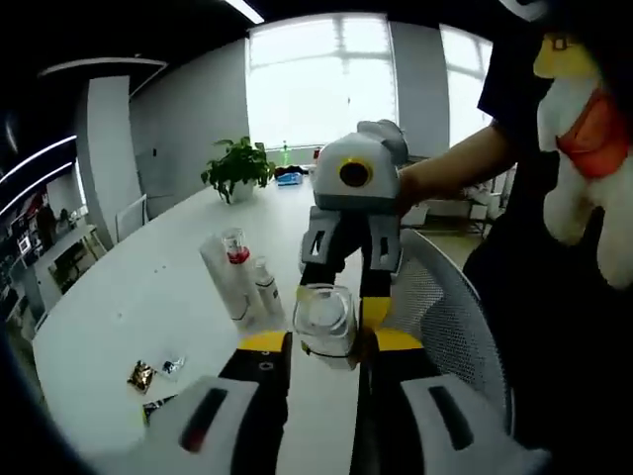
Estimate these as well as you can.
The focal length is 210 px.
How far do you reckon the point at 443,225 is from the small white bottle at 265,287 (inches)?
approx 102in
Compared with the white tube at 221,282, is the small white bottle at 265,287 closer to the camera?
no
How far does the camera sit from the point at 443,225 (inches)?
That's 91in.
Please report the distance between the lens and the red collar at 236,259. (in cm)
The camera is 33cm from the red collar at 236,259.
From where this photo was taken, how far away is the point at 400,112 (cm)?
It's 193cm away.
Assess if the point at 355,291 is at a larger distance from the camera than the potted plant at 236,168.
no
